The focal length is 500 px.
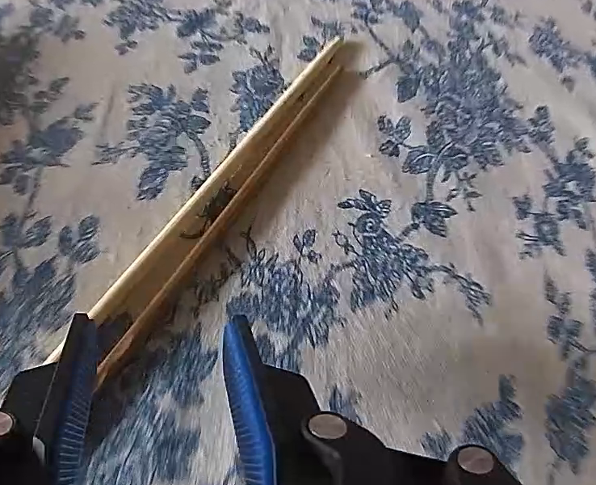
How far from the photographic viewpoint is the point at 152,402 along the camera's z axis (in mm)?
142

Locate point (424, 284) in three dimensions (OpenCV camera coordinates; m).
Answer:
(0.044, 0.015, 0.169)

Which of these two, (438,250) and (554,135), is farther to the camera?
(554,135)

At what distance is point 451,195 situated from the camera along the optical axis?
0.616 feet

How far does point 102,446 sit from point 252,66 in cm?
16.6

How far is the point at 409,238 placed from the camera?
177 mm

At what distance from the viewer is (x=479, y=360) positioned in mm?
158

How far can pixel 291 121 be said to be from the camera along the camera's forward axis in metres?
0.196

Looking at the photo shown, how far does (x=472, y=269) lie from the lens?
0.568ft

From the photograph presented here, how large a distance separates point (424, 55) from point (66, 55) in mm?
176

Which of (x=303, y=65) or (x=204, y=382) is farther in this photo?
(x=303, y=65)

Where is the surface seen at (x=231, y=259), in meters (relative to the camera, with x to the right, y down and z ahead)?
(-0.022, 0.006, 0.167)

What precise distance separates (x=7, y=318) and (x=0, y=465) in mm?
100

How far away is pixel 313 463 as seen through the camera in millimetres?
78

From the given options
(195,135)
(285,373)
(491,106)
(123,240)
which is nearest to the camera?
(285,373)

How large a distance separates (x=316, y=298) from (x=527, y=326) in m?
0.079

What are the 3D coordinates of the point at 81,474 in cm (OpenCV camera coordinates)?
(-6.0, 7.2, 12.8)

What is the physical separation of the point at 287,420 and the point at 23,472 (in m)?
0.046

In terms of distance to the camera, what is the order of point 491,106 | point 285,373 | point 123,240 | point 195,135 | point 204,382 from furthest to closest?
point 491,106 > point 195,135 > point 123,240 > point 204,382 > point 285,373

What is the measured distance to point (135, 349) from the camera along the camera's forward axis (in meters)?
0.149

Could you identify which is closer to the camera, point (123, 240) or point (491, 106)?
point (123, 240)

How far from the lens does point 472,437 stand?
0.477 feet

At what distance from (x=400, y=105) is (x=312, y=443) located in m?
0.161
